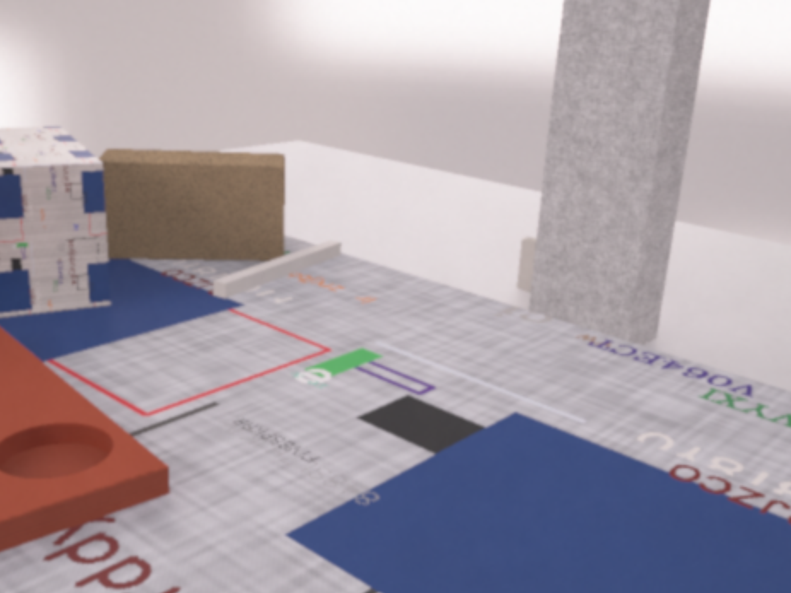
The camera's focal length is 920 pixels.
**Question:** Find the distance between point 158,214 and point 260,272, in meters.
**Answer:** 0.100

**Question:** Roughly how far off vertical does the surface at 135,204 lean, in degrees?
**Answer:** 0

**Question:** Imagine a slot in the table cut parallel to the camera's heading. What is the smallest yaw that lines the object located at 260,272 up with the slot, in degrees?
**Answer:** 30

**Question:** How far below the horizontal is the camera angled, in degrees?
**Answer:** 19

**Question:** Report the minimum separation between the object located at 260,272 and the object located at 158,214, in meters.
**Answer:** 0.012

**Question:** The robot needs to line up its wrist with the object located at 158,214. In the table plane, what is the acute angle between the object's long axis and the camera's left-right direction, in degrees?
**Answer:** 7

